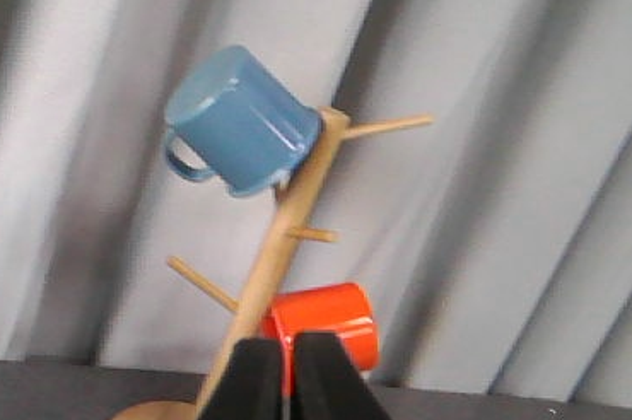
* **the cup at (245, 125) span across:** 8.5 cm
